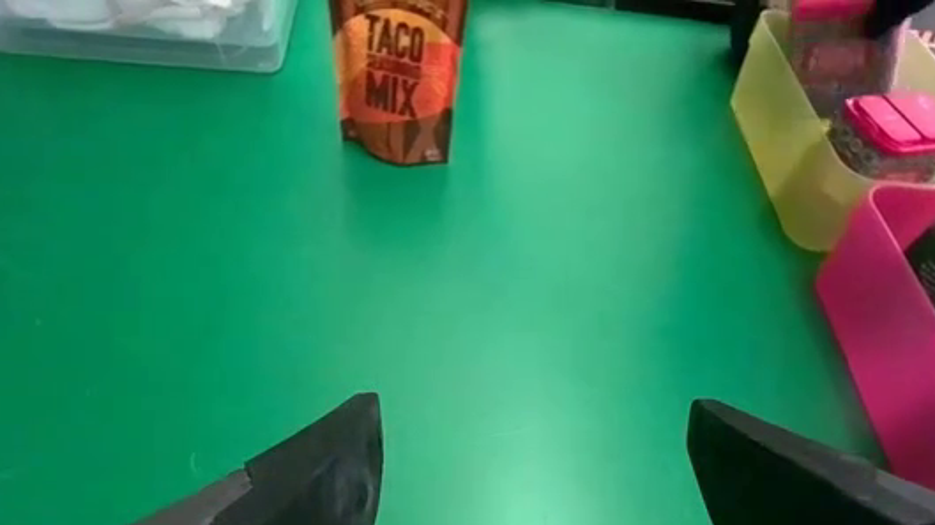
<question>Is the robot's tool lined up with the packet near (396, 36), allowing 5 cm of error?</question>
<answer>No</answer>
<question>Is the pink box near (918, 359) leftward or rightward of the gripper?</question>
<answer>Right</answer>
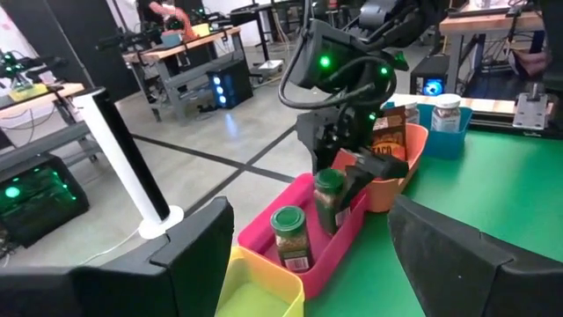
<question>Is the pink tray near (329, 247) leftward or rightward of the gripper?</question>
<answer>Right</answer>
